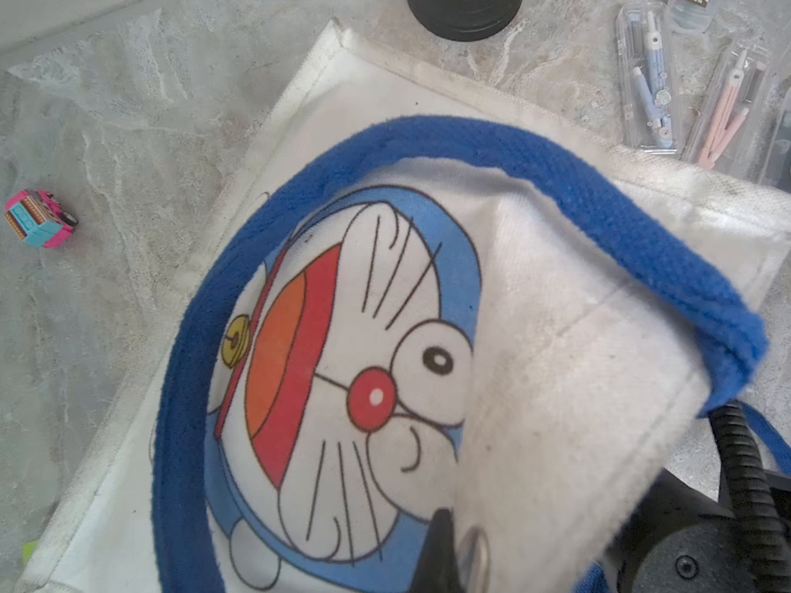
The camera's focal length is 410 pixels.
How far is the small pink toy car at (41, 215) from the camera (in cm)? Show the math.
Real size ≈ 3.9 cm
Edges: (20, 237), (57, 201)
Apparent size = √((57 - 20)² + (237 - 201)²) = 52 px
Depth = focal length × real size / apparent size = 410 × 3.9 / 52 = 30.8 cm
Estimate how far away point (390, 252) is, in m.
0.144
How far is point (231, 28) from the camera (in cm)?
38.2
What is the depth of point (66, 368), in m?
0.330
